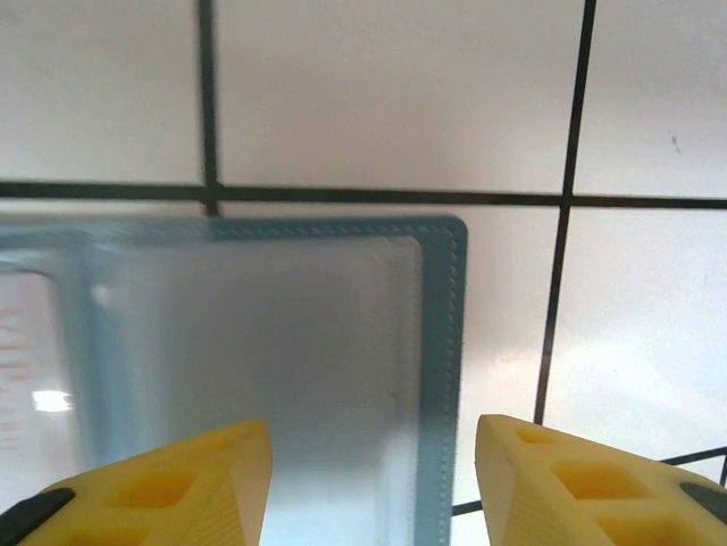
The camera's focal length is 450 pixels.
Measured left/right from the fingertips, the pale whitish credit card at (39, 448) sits 7.5 cm left.
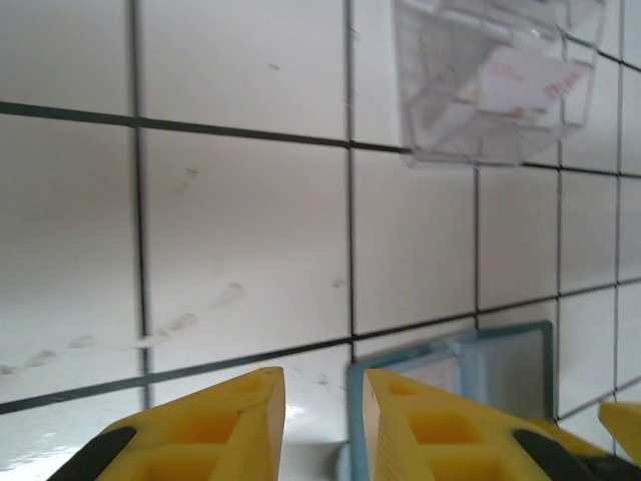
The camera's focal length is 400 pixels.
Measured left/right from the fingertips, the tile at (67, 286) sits 9.1 cm left.
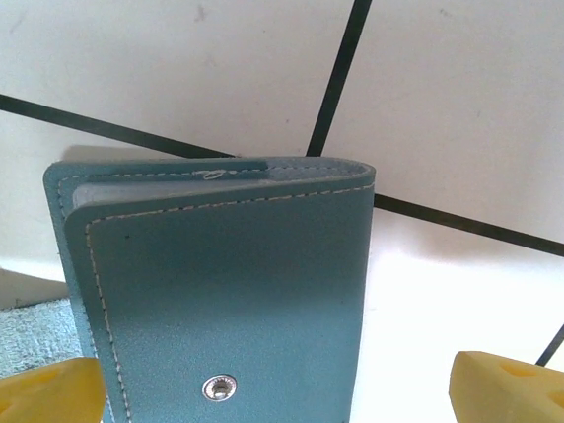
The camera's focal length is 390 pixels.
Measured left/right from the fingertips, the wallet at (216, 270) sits 1.4 cm left.
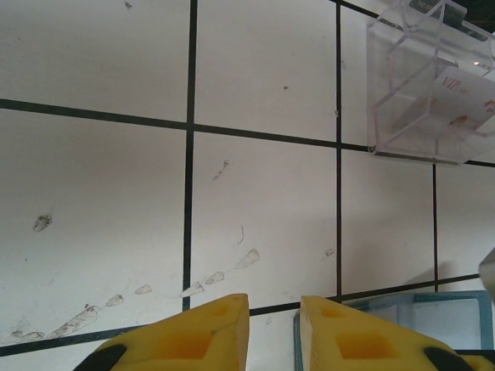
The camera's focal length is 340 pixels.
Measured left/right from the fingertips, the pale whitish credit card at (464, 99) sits 13.3 cm right.
